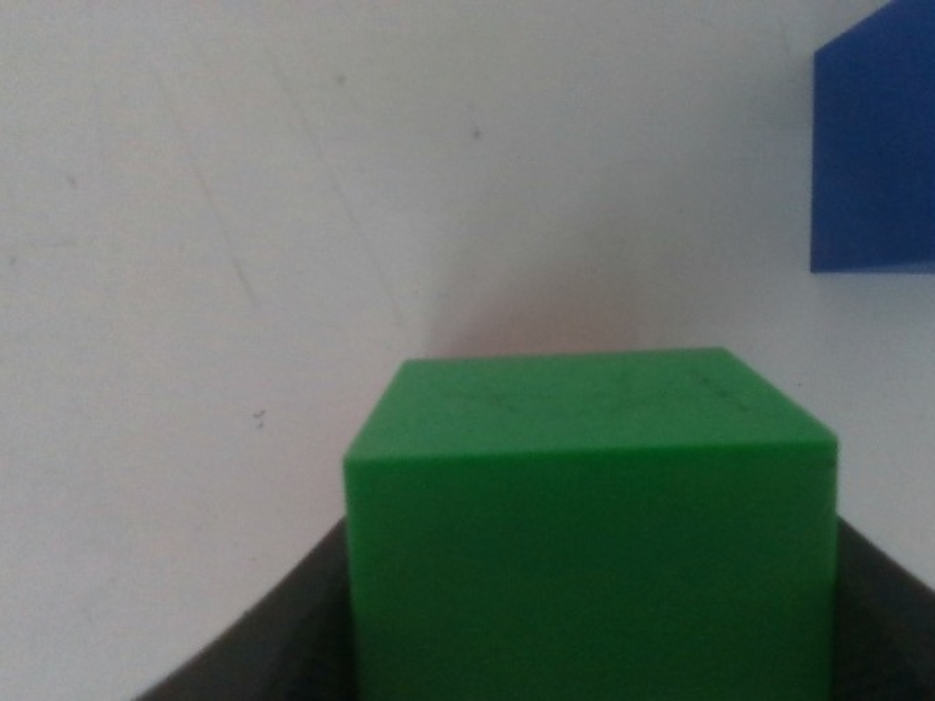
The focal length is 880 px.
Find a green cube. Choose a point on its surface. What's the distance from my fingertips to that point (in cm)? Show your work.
Where the fingertips would meet: pixel (592, 566), depth ≈ 11.9 cm
Green cube: pixel (591, 493), depth ≈ 9.6 cm
Forward = object depth − fingertip depth = 9.6 − 11.9 = -2.3 cm
Right of the fingertips ≈ -0.1 cm
Down from the fingertips ≈ -1.3 cm
Total distance = √(forward² + right² + down²) = √((-2.3)² + (-0.1)² + (-1.3)²) = 2.6 cm
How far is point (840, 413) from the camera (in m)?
0.199
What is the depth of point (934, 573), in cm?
20.4
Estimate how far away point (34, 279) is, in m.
0.178
